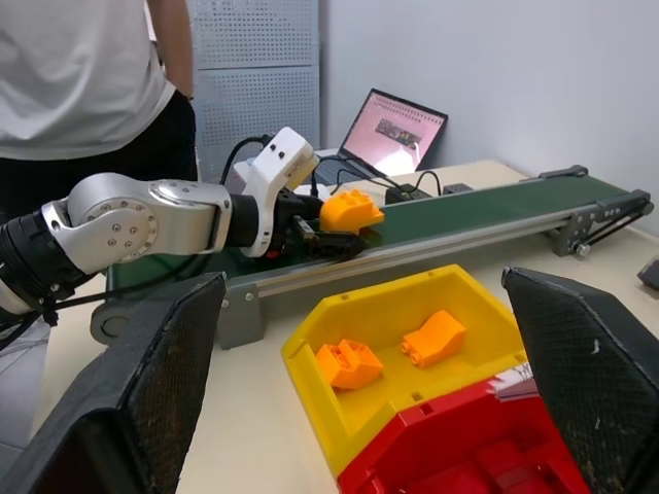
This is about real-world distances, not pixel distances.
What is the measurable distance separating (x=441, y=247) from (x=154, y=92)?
66.1cm

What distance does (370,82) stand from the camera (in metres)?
1.218

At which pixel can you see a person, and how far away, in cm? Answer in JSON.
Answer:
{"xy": [93, 82], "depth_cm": 71.2}

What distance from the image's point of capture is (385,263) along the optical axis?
0.418 metres

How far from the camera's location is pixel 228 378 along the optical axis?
359mm

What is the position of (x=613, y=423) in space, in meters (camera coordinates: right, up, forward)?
(0.047, -0.029, 0.065)

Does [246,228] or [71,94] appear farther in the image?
[71,94]

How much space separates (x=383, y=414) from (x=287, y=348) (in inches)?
4.53

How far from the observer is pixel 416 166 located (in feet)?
3.189

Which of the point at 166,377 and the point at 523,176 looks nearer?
the point at 166,377

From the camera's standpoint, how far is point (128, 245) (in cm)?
30.5

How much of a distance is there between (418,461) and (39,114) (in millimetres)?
805

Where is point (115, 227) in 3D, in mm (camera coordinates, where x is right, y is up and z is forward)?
(-151, 13, 293)

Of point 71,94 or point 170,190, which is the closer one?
point 170,190

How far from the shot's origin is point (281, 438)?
1.030 feet

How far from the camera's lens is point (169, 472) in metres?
0.067

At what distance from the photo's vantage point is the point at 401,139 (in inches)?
40.71

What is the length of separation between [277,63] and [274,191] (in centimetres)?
113.5
